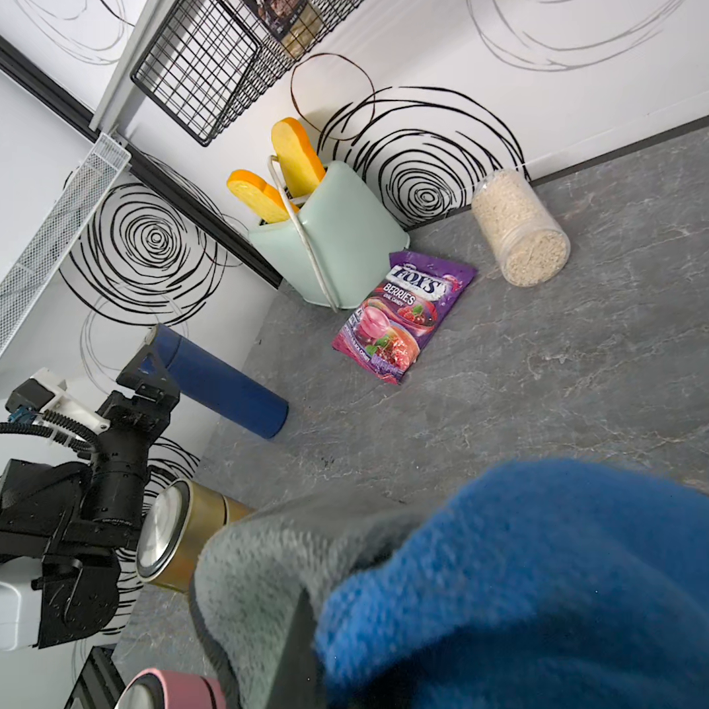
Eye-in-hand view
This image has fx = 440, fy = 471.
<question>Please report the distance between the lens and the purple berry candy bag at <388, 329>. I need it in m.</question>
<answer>Close to 0.538 meters.</answer>
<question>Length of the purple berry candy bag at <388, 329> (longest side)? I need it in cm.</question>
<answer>It comes to about 16.2 centimeters.</answer>
